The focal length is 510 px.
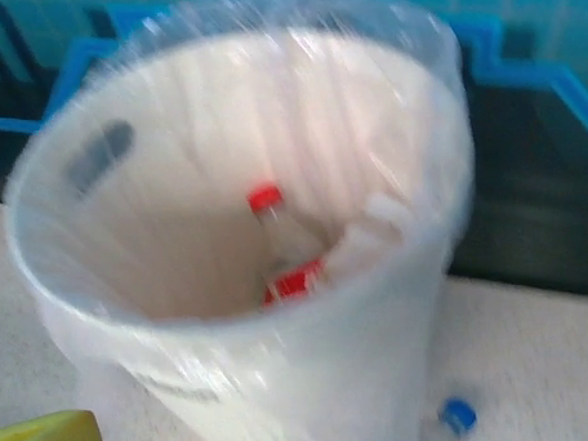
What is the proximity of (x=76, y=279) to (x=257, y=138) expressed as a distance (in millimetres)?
199

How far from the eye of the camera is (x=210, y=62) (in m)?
0.385

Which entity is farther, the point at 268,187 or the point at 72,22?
the point at 72,22

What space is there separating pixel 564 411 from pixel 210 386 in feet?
1.251

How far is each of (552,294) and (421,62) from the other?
0.341m

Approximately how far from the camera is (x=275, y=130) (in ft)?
1.388

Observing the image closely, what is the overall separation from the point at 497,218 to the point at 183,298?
12.18 inches

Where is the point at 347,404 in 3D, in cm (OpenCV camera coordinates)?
(2.6, 9.1, 24.3)

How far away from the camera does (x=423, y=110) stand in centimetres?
30.8

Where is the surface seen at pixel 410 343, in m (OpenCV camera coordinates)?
(0.060, 0.063, 0.252)

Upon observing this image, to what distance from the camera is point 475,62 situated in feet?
1.278

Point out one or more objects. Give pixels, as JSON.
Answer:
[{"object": "clear liner bag", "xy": [441, 65]}]

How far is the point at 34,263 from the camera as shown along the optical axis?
0.260 metres

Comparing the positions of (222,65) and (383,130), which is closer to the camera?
(383,130)

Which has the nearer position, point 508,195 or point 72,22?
point 508,195

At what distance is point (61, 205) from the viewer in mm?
333

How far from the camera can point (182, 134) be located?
41.1 cm

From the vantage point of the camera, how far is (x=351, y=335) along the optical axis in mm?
214
